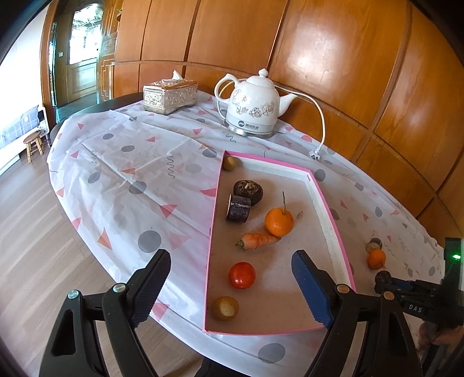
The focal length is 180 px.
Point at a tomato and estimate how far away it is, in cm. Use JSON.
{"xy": [242, 274], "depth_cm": 17.5}
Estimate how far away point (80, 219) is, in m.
0.213
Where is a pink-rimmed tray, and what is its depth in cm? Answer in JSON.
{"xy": [273, 305], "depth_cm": 17.6}
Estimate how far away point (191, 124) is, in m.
0.454
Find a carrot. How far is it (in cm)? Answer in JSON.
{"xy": [250, 240], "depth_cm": 21.1}
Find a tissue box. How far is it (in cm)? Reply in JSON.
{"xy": [165, 96], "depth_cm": 45.1}
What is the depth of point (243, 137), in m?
0.451
